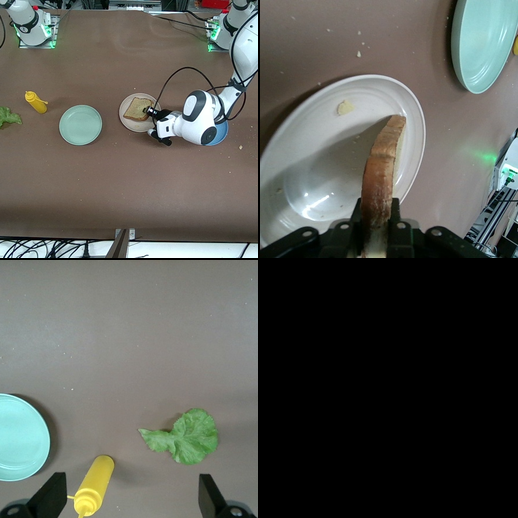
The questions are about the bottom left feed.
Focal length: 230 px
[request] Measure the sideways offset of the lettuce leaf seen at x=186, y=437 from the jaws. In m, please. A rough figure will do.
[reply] Close to 0.09 m to the right.
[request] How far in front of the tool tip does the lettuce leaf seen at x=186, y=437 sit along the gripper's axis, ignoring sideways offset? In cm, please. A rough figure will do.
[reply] The lettuce leaf seen at x=186, y=437 is 32 cm ahead.
